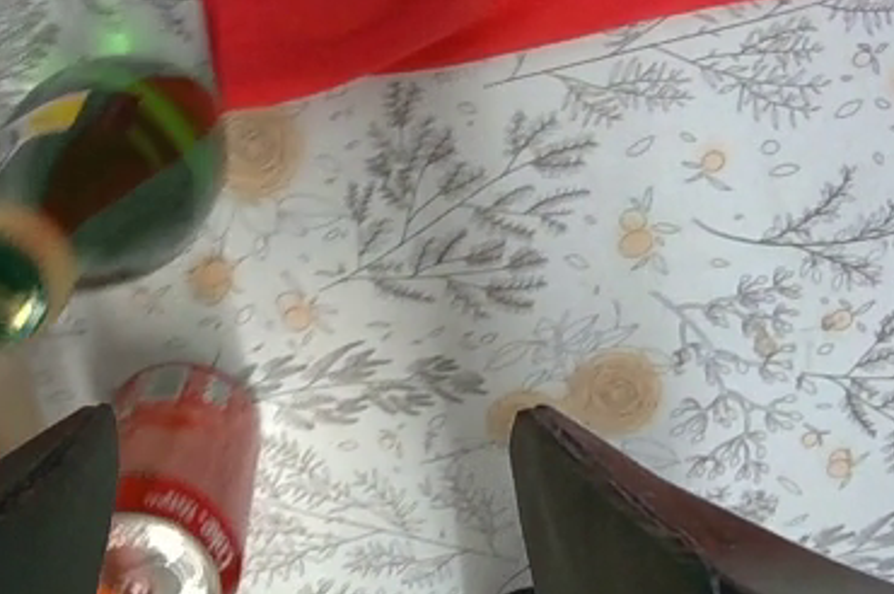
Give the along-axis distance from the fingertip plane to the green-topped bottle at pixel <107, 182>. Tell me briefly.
Around 9.3 cm to go.
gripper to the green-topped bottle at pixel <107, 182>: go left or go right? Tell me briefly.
Left, judging by the image.
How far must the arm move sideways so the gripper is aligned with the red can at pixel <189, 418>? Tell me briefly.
Roughly 4.5 cm to the left for the red can at pixel <189, 418>.
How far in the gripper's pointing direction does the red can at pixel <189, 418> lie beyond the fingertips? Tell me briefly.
Still 10.2 cm.
